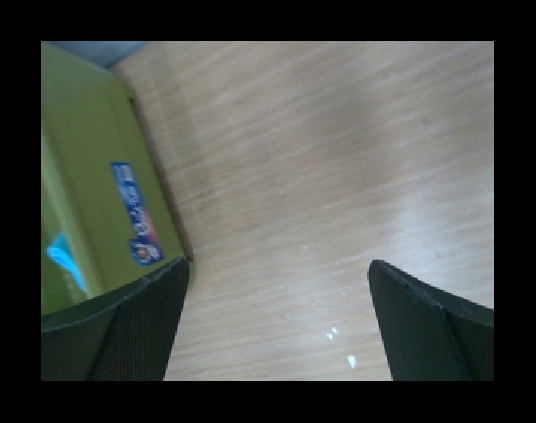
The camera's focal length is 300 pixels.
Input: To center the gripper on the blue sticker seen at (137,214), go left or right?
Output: Left, that's it.
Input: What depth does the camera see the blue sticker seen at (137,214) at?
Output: The depth is 32.4 cm.
